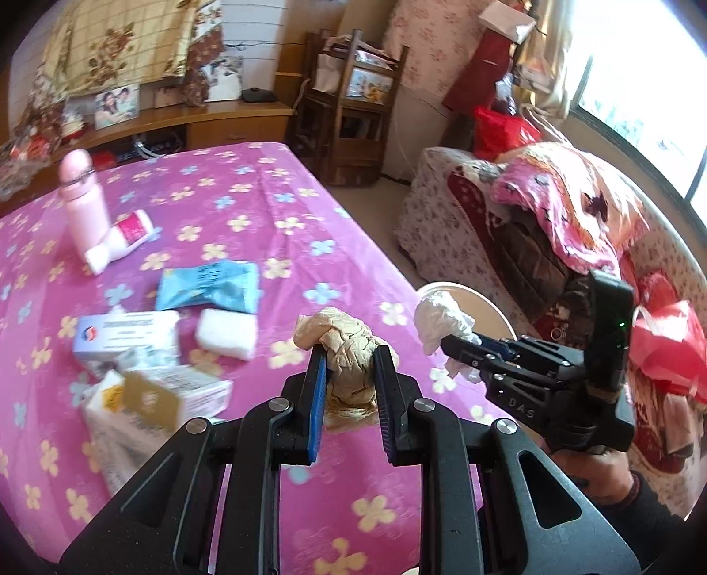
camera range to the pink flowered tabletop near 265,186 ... 0.495 m
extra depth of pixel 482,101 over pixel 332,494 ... 0.834 m
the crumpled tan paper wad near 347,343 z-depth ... 0.122 m
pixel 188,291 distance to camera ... 0.262 m
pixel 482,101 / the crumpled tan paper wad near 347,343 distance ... 1.495 m
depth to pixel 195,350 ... 0.249 m
